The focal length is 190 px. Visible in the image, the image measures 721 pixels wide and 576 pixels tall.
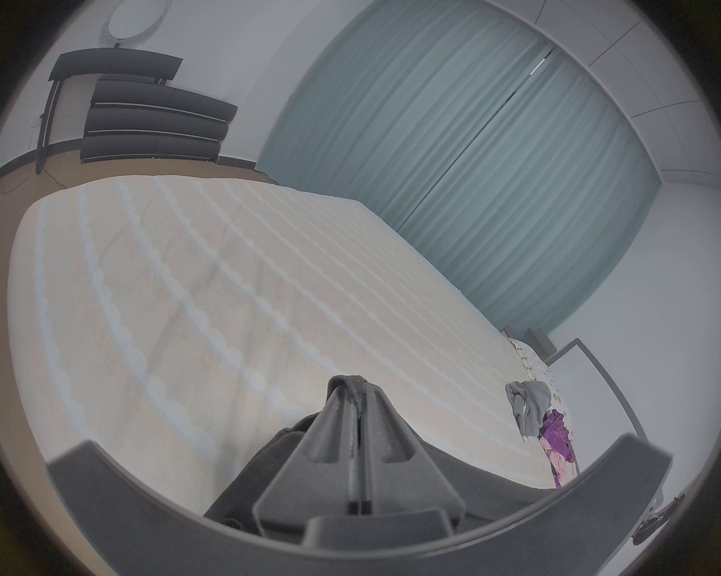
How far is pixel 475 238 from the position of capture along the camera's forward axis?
125.8 cm

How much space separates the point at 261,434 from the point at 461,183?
1550mm

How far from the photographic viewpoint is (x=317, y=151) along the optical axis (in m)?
1.468

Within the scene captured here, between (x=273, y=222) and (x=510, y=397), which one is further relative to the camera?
(x=510, y=397)

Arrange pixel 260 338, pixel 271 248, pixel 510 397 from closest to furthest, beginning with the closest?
pixel 260 338 → pixel 271 248 → pixel 510 397

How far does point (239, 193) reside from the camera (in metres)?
0.388

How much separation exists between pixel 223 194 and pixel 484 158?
1496 mm

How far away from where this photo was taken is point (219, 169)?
1.324 m

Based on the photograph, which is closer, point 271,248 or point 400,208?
point 271,248

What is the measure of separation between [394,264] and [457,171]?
3.335ft

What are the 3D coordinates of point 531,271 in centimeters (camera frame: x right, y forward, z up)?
(129.9, 118.2, 12.4)

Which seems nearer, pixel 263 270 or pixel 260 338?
pixel 260 338

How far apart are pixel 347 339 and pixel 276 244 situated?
0.223 meters

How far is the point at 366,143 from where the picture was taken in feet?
4.280

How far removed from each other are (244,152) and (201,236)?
2.054 m

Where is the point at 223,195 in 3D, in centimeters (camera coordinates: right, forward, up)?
(-29.6, 34.3, 20.0)

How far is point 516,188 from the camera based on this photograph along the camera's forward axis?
1.013 meters

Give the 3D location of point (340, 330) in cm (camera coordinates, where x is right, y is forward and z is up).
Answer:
(-3.1, 29.5, -6.5)

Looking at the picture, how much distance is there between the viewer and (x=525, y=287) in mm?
1248

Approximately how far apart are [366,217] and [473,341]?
0.773 metres

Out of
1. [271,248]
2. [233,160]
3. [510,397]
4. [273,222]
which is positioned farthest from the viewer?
[233,160]

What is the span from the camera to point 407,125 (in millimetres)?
1146

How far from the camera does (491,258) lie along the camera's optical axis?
1.265 metres
